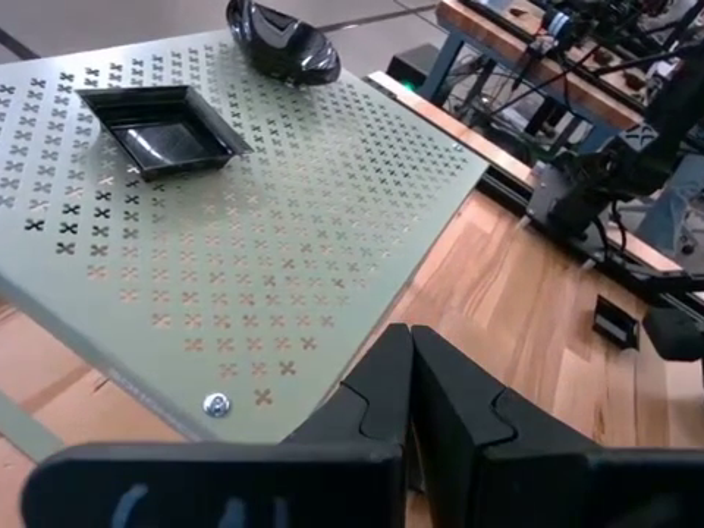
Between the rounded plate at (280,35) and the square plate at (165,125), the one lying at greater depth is the rounded plate.
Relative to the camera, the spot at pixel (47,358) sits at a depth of 11.9 in.
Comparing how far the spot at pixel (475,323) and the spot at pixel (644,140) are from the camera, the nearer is the spot at pixel (475,323).
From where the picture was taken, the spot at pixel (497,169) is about 27.7 in away.
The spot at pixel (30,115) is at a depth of 8.8 in.
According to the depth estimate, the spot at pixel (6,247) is 6.9 in from the camera.
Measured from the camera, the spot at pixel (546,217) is 25.3 in away.
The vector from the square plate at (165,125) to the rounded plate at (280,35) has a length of 5.2 in.
